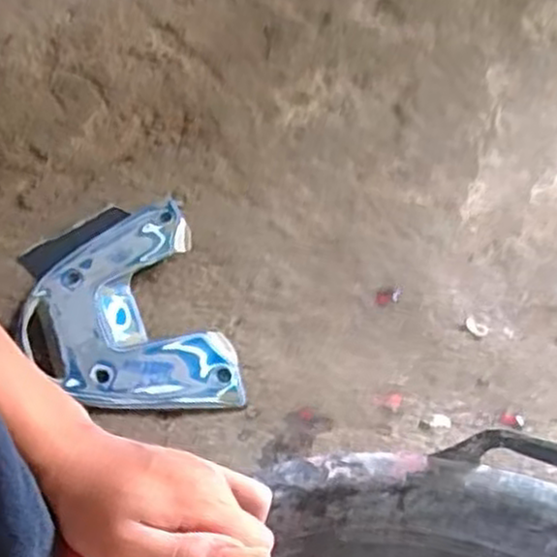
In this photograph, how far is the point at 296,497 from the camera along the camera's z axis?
436 mm

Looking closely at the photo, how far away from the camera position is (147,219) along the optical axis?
72.2 cm

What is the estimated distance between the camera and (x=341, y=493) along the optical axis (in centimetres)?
44.0

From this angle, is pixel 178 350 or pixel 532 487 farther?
pixel 178 350

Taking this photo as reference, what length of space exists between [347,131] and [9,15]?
41.9 cm

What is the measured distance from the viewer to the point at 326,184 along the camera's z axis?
804 millimetres

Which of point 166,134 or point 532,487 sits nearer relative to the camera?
point 532,487

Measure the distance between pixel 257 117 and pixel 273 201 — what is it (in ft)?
0.355

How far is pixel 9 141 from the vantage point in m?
0.814

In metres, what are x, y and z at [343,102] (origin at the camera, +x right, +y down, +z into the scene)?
(0.066, -0.188, 0.869)

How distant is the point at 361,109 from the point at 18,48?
398 millimetres

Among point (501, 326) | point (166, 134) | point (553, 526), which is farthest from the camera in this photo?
point (166, 134)

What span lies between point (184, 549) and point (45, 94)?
24.16 inches

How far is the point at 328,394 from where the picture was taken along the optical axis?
26.72 inches

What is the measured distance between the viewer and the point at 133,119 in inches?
32.44

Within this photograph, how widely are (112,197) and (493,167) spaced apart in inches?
15.57

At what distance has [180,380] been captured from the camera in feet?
2.135

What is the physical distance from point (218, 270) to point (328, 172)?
0.548 ft

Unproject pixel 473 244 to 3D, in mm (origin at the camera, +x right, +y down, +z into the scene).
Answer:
(185, -30, 780)

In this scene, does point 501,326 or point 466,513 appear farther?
point 501,326

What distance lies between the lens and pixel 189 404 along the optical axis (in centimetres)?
65.3

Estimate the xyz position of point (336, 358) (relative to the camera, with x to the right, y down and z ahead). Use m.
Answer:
(0.050, 0.073, 0.693)

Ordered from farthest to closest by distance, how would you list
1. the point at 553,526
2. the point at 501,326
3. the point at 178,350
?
the point at 501,326 → the point at 178,350 → the point at 553,526
